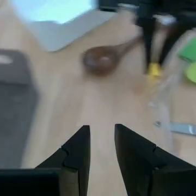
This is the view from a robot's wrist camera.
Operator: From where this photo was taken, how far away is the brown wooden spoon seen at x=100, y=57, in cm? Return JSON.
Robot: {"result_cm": 30.6}
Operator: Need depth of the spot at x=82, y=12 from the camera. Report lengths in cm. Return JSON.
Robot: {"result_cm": 30.8}
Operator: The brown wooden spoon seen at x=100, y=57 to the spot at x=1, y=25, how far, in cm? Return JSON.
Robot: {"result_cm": 22.7}
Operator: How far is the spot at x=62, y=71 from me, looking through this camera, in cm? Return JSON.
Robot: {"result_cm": 31.2}
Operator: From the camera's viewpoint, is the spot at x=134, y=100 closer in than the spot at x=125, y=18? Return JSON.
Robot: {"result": true}
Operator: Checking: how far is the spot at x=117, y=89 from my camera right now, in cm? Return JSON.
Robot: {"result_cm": 30.0}
